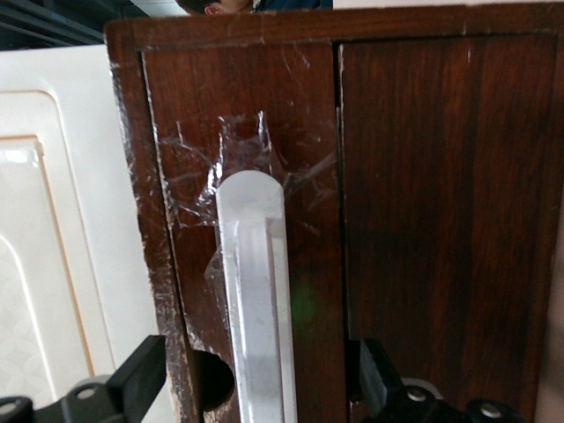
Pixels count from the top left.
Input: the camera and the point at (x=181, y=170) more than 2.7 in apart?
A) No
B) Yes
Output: B)
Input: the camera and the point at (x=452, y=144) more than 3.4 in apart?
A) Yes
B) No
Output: A)
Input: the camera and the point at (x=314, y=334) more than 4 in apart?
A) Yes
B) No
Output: A)
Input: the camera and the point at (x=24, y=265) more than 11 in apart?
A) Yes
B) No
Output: B)
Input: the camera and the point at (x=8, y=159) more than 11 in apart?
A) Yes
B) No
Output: B)
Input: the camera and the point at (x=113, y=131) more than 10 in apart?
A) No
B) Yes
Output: A)
